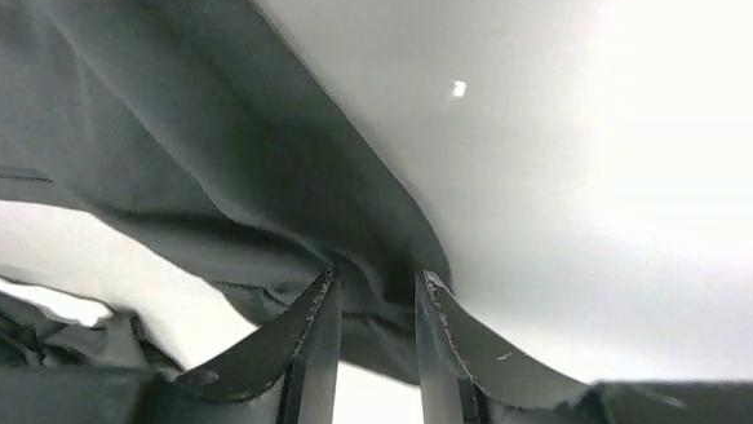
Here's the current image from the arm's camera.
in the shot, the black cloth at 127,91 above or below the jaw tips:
Above
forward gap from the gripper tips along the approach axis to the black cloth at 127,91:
3.3 cm
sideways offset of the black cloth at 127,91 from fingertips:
Left by 6.9 cm
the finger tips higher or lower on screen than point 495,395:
Higher
